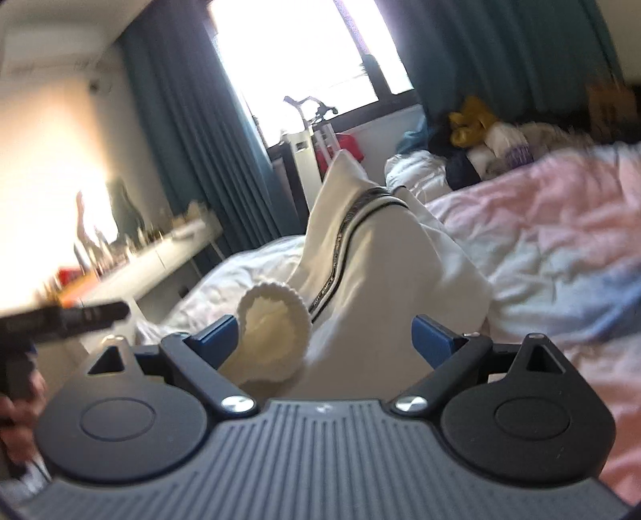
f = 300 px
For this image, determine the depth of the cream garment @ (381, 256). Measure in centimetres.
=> 27.4 centimeters
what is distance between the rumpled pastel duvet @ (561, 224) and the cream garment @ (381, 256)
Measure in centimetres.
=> 31.2 centimeters
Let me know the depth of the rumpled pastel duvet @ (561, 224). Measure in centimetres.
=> 34.5 centimeters
